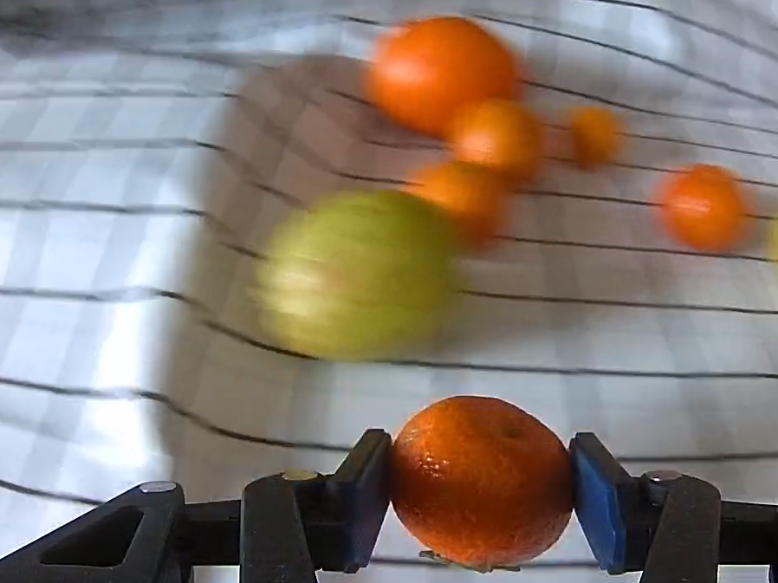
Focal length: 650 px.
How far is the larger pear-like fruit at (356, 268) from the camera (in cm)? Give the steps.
True span ≈ 5.6 cm
Edges: (354, 191), (360, 360)
Span in the image = sqrt((360 - 354)^2 + (360 - 191)^2) = 169 px
Distance from the camera = focal length * true span / span in the image = 650 * 5.6 / 169 = 21.5 cm
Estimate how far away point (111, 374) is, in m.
0.193
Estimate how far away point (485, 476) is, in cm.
12.5
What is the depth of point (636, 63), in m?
0.399
